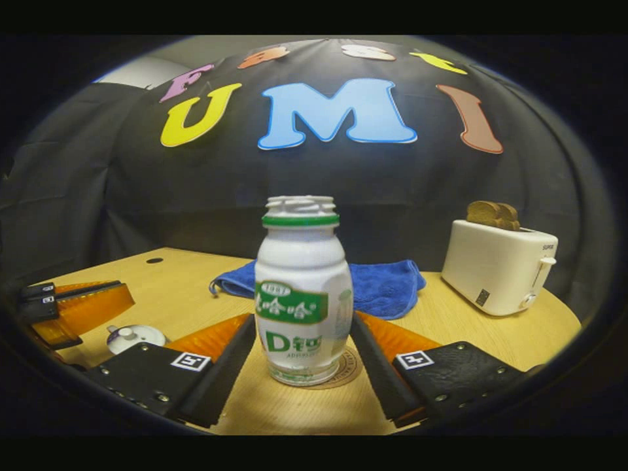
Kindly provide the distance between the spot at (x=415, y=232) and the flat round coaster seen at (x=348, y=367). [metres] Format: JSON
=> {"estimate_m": 0.354}
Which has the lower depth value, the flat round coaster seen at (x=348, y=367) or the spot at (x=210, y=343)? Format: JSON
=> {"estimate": "spot at (x=210, y=343)"}
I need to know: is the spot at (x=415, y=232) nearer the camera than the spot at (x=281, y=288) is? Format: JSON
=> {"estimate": false}
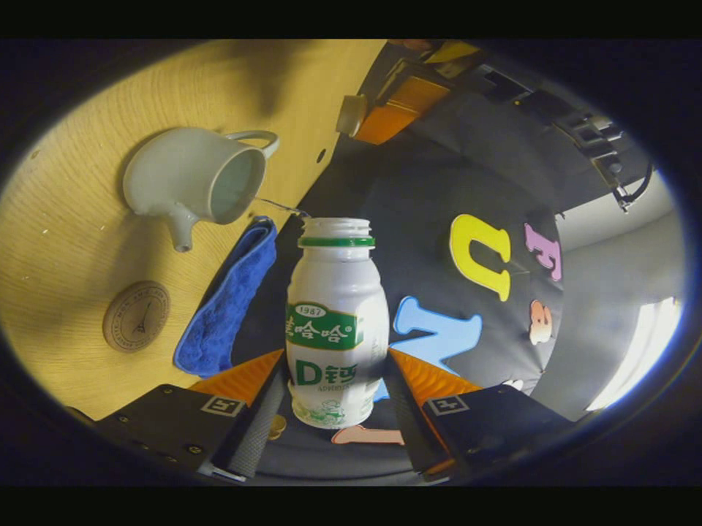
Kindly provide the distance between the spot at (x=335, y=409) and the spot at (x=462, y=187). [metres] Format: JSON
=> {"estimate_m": 0.727}
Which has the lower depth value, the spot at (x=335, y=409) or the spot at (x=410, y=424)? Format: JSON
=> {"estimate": "spot at (x=410, y=424)"}
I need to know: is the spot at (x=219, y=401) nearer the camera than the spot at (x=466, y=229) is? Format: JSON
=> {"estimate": true}
